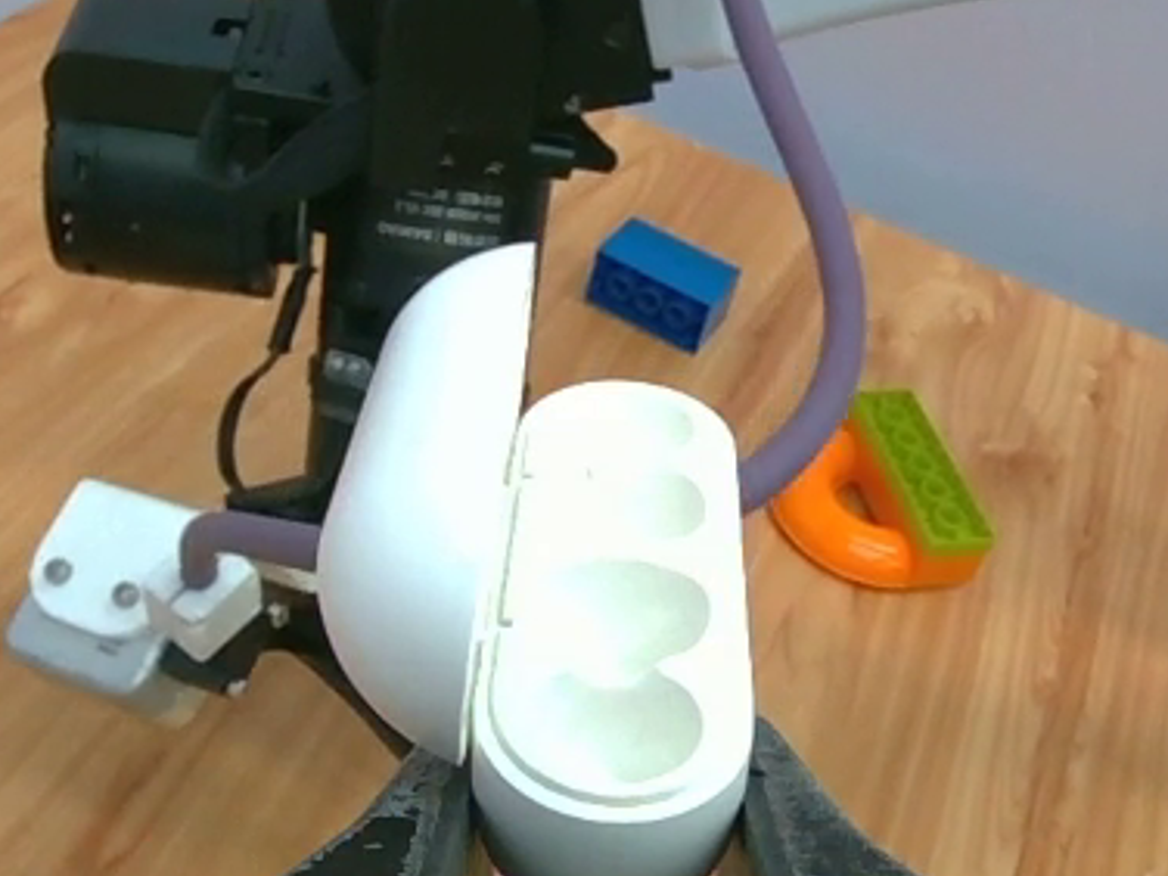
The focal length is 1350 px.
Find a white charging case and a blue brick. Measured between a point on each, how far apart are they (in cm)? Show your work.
White charging case: pixel (529, 554), depth ≈ 11.9 cm
Blue brick: pixel (660, 281), depth ≈ 65.0 cm
Offset in the image plane ≈ 14.5 cm
Depth offset = 65.0 − 11.9 = 53.1 cm
Distance = √(offset in the image plane² + depth offset²) = √(14.5² + 53.1²) = 55.0 cm
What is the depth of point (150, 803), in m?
0.453
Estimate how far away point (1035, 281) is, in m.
0.833
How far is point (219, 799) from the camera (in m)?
0.459
